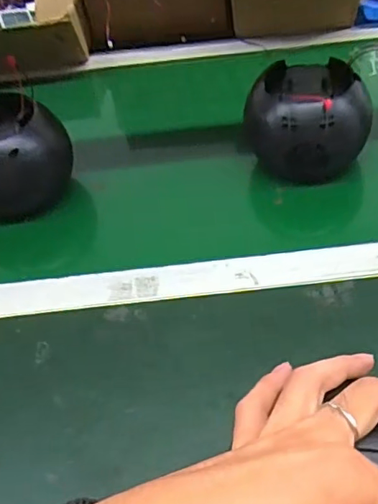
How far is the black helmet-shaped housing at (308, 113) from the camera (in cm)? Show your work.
Edge pixels: (242, 118), (373, 118)
Physical size ≈ 13.8 cm
Size in pixels = 373 - 242 = 131 px
Focal length ≈ 540 px
Distance = focal length · physical size / size in pixels = 540 · 13.8 / 131 = 56.9 cm
